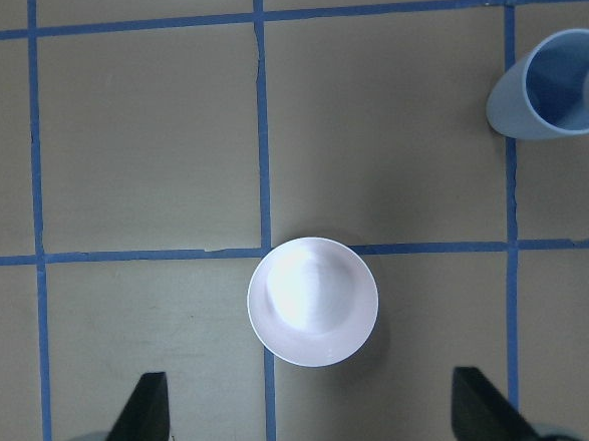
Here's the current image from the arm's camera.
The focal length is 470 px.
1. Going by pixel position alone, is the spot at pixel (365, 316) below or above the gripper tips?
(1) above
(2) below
1
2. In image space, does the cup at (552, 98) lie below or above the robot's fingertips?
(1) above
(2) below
1
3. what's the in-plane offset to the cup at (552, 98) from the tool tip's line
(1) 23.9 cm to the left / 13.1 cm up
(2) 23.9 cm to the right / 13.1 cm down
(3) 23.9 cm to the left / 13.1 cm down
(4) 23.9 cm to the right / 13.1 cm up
4
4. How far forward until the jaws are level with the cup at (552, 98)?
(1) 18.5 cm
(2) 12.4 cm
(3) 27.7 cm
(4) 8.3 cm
3
